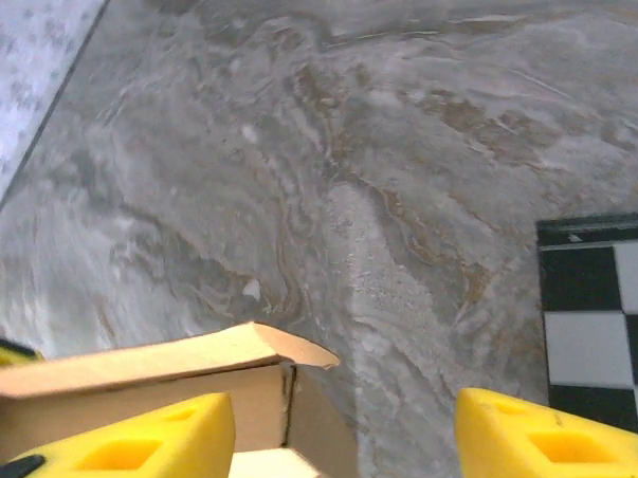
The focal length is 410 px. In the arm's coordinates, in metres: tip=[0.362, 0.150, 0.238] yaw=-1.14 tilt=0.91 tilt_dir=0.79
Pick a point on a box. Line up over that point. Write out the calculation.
Box: at (294, 459)
Spot straight below the gripper: (476, 416)
Offset right in the picture ≈ -0.067 m
Offset up in the picture ≈ -0.018 m
Picture right, in the arm's axes = (cos(yaw), sin(yaw)) = (cos(-1.14), sin(-1.14)) = (0.418, -0.909)
Picture up, in the arm's axes = (-sin(yaw), cos(yaw)) = (0.909, 0.418)
Move = offset right × picture right + offset up × picture up = -0.067 × (0.418, -0.909) + (-0.018) × (0.909, 0.418) = (-0.044, 0.053) m
New position = tip + move = (0.362, 0.150) + (-0.044, 0.053) = (0.318, 0.203) m
Distance to move = √((-0.044)² + 0.053²) = 0.069 m
Lined up before moving (within 0.02 m)? 0.069 ≥ 0.02, so no
